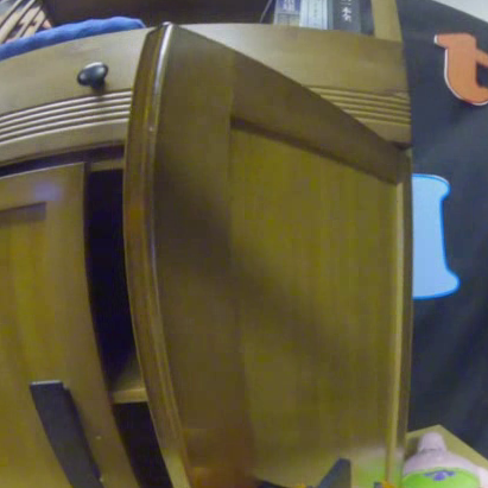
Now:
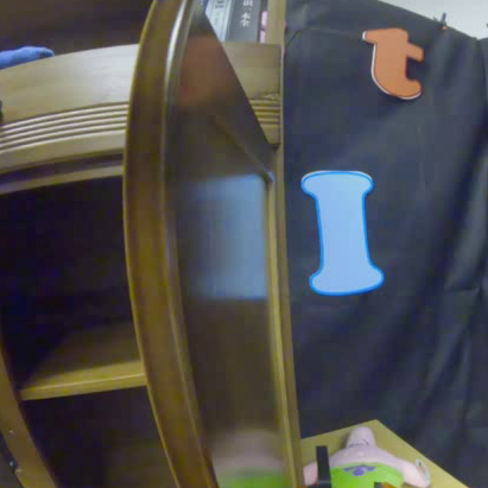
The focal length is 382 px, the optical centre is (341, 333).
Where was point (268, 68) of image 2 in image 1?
[390, 64]
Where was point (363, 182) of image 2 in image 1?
[442, 186]
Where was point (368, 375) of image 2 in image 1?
[437, 381]
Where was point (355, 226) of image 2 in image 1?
[435, 230]
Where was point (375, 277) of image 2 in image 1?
[452, 282]
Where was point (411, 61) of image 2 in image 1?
[480, 67]
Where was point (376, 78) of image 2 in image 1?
[449, 83]
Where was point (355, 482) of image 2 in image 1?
[438, 487]
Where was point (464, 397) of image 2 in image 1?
out of view
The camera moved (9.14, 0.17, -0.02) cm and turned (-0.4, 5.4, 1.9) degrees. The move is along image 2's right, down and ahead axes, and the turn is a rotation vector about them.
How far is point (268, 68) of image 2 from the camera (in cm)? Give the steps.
Same point in image 1: (390, 64)
Lens distortion: too large to triangulate
Depth ~ 29.5 cm
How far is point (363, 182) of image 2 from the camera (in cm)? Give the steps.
Same point in image 1: (442, 186)
Lens distortion: too large to triangulate
Depth ~ 83.8 cm
